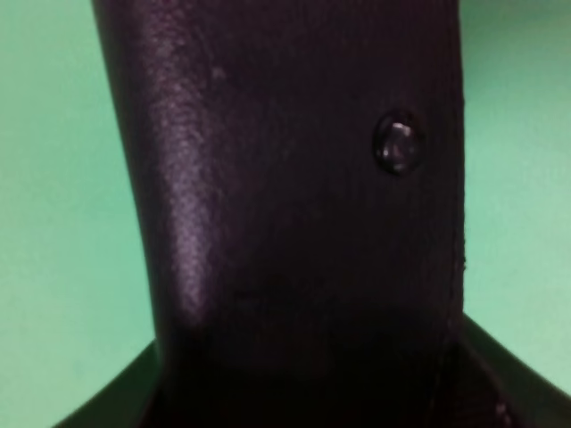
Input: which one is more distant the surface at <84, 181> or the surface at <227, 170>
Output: the surface at <84, 181>
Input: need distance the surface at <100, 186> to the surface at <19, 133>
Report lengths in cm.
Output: ~5.5 centimetres
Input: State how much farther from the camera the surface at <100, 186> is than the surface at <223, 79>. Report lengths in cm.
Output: ~24.4 centimetres
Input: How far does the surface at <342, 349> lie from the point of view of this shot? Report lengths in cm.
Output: ~7.7 centimetres
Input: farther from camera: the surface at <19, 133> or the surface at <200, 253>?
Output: the surface at <19, 133>
